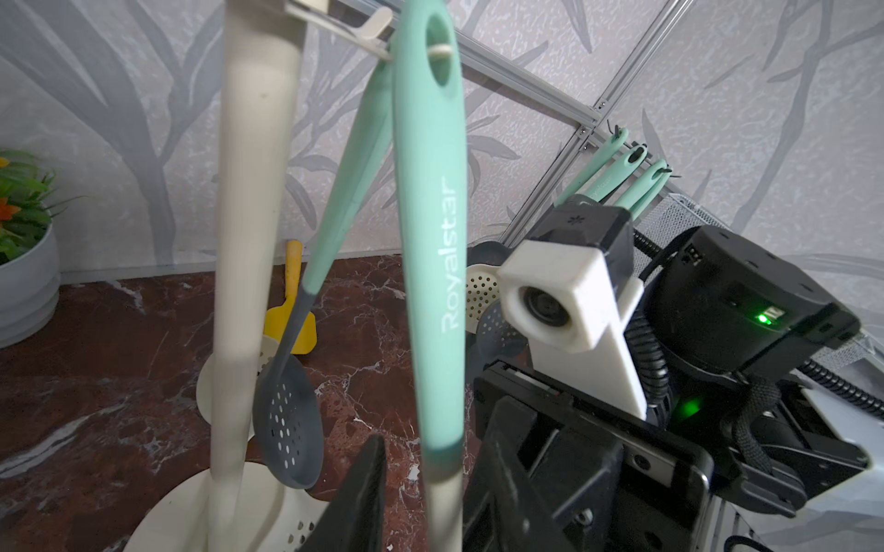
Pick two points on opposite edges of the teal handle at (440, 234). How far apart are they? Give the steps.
Physical size ≈ 1.3 cm
Endpoints: (401, 236), (466, 234)
Size in the image = √((466 - 401)² + (236 - 234)²) = 65 px
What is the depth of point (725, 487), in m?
0.176
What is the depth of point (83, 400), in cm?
31.2
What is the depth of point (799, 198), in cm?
54.6
